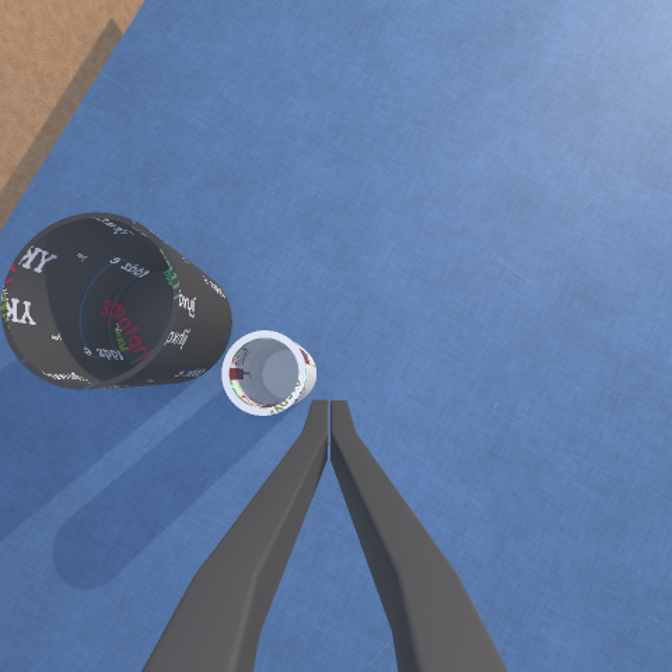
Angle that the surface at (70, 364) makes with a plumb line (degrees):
1
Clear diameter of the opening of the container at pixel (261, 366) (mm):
42
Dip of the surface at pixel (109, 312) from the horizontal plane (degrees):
88
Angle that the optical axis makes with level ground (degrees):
83
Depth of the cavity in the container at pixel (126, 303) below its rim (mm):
97
